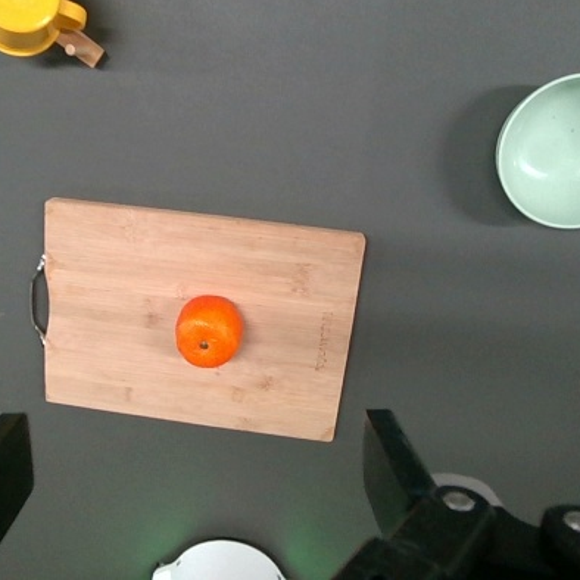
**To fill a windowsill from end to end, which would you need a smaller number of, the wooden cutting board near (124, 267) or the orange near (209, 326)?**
The wooden cutting board.

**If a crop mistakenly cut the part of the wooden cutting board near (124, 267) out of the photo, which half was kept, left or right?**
Right.

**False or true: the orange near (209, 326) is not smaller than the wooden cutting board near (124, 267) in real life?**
False.

